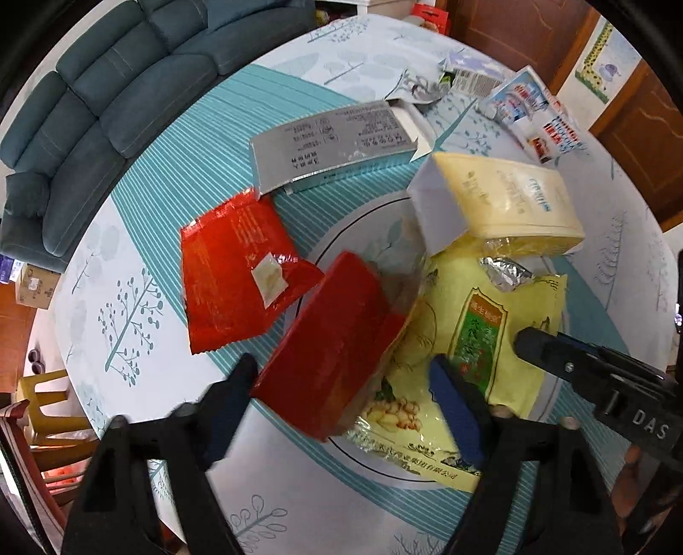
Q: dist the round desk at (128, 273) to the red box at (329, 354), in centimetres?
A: ~19.7 cm
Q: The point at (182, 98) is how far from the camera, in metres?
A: ~0.757 m
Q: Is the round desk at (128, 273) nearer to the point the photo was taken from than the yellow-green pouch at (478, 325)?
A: no
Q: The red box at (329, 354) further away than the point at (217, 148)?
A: no
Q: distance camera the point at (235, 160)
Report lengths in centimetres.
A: ~18.8 cm
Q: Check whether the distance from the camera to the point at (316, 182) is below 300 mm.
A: yes
